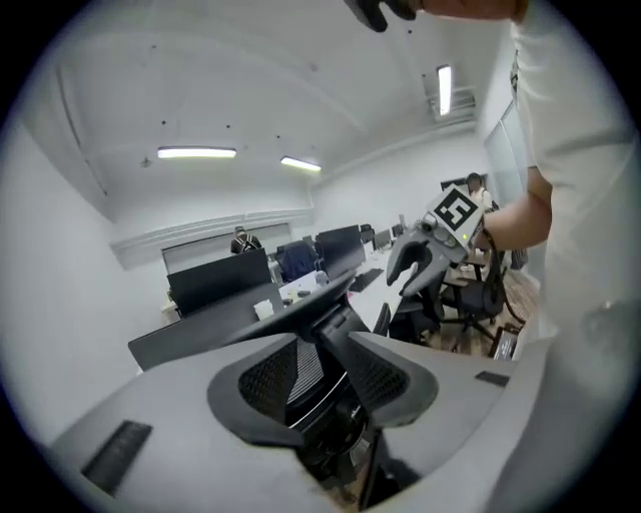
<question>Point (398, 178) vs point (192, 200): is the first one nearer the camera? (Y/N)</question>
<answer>N</answer>
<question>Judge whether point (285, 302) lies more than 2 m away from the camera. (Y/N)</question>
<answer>N</answer>
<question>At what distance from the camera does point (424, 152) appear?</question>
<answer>Roughly 2.87 m</answer>
